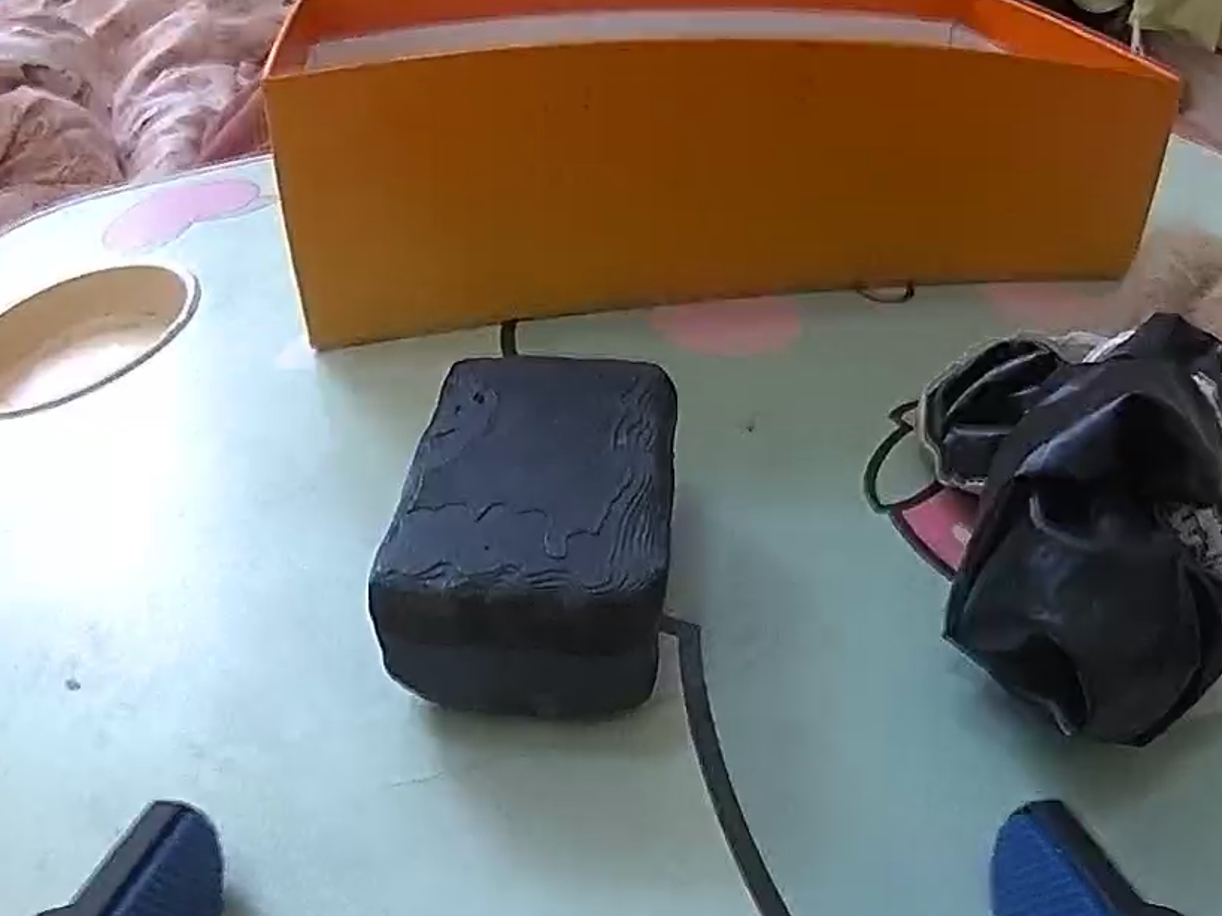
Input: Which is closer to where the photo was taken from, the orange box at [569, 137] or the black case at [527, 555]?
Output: black case
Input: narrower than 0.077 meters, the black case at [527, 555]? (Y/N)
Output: Y
